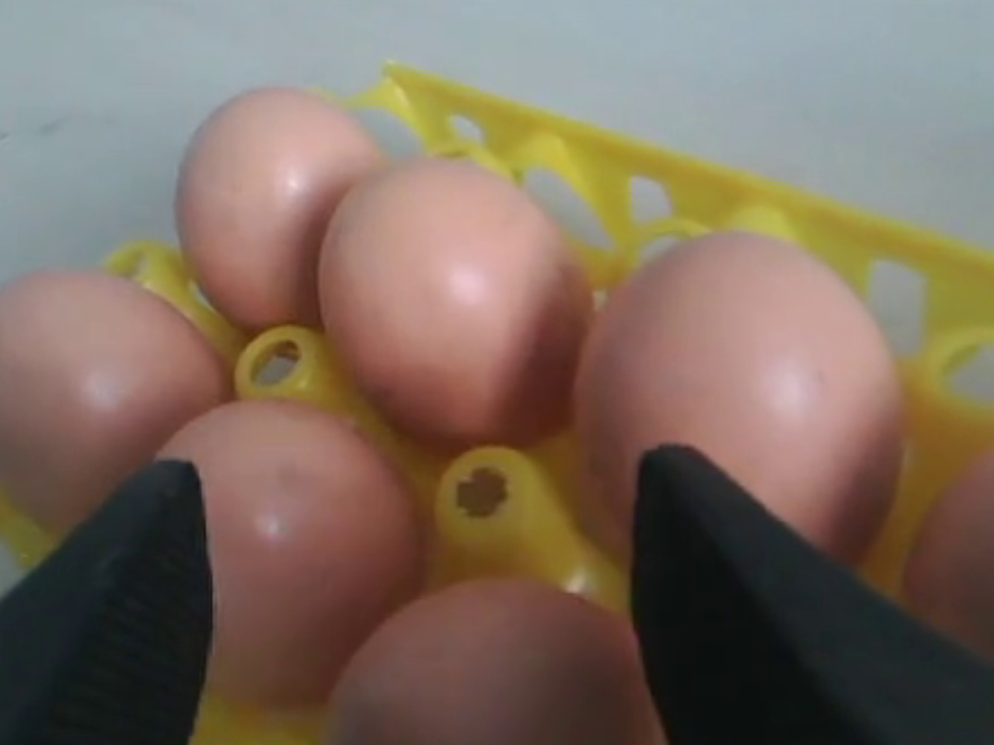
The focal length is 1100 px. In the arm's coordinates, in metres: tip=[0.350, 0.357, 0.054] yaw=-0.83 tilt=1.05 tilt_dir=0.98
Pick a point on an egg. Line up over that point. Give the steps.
Egg: at (486, 699)
Spot straight below the gripper: (451, 571)
Gap right in the picture ≈ 0.006 m
Gap up in the picture ≈ -0.016 m
Picture right, in the arm's axes = (cos(yaw), sin(yaw)) = (cos(-0.83), sin(-0.83)) = (0.675, -0.738)
Picture up, in the arm's axes = (-sin(yaw), cos(yaw)) = (0.738, 0.675)
Move = gap right * picture right + gap up * picture up = 0.006 * (0.675, -0.738) + (-0.016) * (0.738, 0.675) = (-0.008, -0.015) m
Target = tip + move = (0.350, 0.357) + (-0.008, -0.015) = (0.342, 0.342) m
Length of the move = sqrt((-0.008)^2 + (-0.015)^2) = 0.017 m
Lined up already (within 0.02 m)? 0.017 < 0.02, so yes
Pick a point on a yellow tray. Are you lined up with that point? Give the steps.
Yellow tray: at (699, 193)
Spot straight below the gripper: (451, 571)
Gap right in the picture ≈ 0.034 m
Gap up in the picture ≈ 0.077 m
Picture right, in the arm's axes = (cos(yaw), sin(yaw)) = (cos(-0.83), sin(-0.83)) = (0.675, -0.738)
Picture up, in the arm's axes = (-sin(yaw), cos(yaw)) = (0.738, 0.675)
Move = gap right * picture right + gap up * picture up = 0.034 * (0.675, -0.738) + 0.077 * (0.738, 0.675) = (0.080, 0.027) m
Target = tip + move = (0.350, 0.357) + (0.080, 0.027) = (0.430, 0.384) m
Length of the move = sqrt(0.080^2 + 0.027^2) = 0.084 m
Lined up (within 0.02 m)? 0.084 >= 0.02, so no
